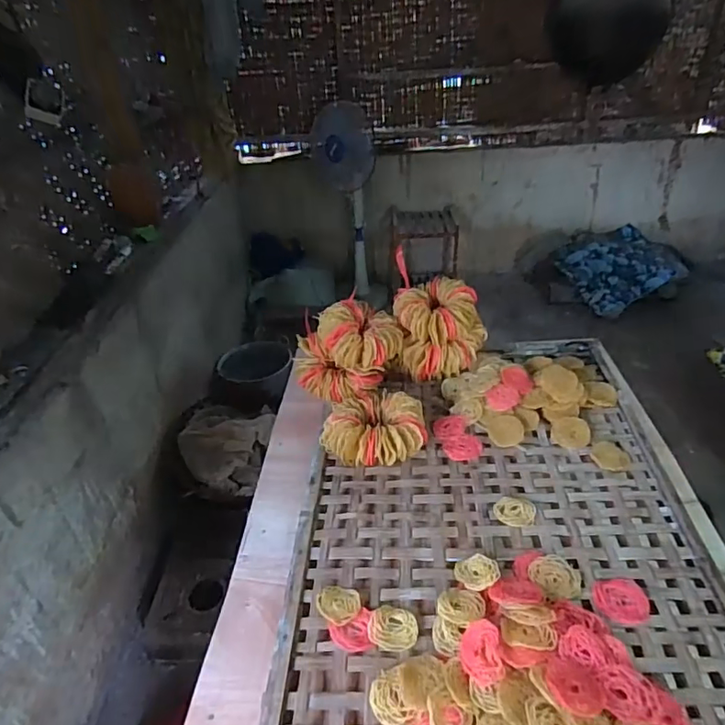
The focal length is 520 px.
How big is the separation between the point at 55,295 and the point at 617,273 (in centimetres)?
241.1

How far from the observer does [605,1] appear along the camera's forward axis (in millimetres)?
2177

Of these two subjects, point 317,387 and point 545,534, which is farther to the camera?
point 317,387

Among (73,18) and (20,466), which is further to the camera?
(73,18)

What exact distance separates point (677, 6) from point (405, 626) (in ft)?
8.80

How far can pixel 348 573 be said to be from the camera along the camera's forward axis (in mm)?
780

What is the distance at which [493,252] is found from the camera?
2.79m

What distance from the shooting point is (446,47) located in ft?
7.51

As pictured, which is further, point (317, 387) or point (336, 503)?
point (317, 387)

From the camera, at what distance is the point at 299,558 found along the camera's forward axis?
0.80 meters

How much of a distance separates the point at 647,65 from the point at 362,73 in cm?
128.3

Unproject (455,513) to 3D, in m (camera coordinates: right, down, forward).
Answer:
(0.154, 0.250, 0.864)

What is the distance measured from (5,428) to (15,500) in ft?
0.47

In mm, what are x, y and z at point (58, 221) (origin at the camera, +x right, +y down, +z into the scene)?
(-770, -357, 1320)

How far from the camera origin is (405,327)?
1.05 m

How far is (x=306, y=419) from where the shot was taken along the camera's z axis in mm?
1056

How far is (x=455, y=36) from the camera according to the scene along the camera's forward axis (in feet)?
7.44

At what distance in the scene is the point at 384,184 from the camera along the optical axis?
2.53m

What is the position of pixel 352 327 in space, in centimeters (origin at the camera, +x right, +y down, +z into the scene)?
(-1.9, -6.9, 102.4)

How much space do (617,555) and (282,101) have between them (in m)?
2.33

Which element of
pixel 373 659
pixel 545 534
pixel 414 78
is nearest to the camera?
pixel 373 659

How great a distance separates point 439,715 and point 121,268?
134.5cm

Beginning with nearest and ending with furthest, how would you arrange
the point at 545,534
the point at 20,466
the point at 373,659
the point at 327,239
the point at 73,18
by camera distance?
the point at 373,659 < the point at 545,534 < the point at 20,466 < the point at 73,18 < the point at 327,239
